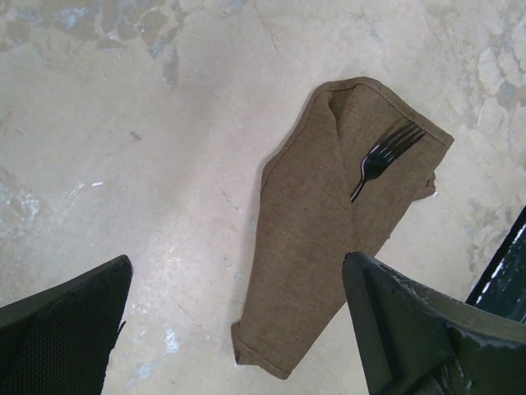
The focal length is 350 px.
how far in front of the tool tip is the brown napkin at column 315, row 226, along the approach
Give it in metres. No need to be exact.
The brown napkin at column 315, row 226: 0.10m.

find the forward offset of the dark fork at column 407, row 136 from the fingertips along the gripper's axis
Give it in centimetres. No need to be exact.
16cm more.

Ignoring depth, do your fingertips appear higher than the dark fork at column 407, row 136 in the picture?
No.

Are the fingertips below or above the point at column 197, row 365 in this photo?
In the photo, the fingertips are above the point at column 197, row 365.

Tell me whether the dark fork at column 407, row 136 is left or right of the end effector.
I'm going with right.

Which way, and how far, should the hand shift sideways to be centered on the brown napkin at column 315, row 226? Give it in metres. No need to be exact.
Looks like 0.05m to the right.

